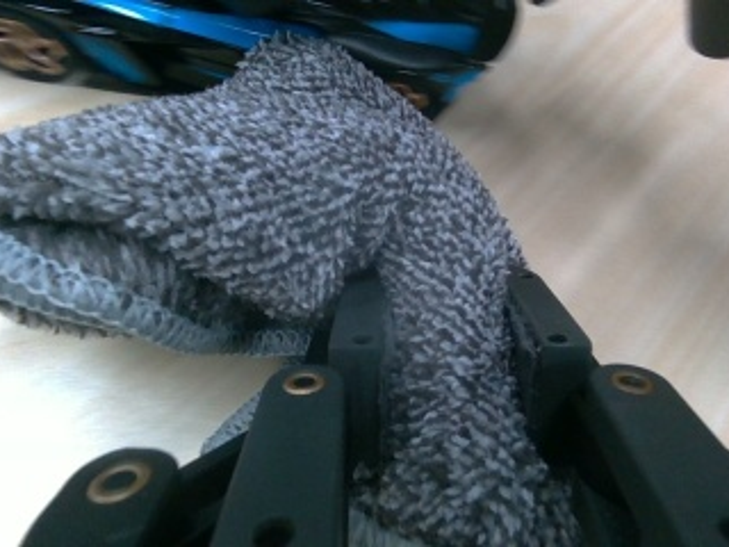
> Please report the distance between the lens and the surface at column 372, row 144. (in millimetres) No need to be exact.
90 millimeters
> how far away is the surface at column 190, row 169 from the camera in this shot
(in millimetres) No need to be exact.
75 millimeters
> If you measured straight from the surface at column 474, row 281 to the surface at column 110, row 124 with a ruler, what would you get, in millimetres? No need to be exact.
63 millimeters
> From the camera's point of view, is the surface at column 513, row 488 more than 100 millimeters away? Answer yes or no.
no
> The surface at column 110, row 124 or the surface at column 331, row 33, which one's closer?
the surface at column 110, row 124
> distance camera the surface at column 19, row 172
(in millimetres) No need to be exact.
68 millimeters
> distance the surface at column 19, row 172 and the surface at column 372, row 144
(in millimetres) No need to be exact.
53 millimeters
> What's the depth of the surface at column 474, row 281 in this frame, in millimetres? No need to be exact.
86 millimeters
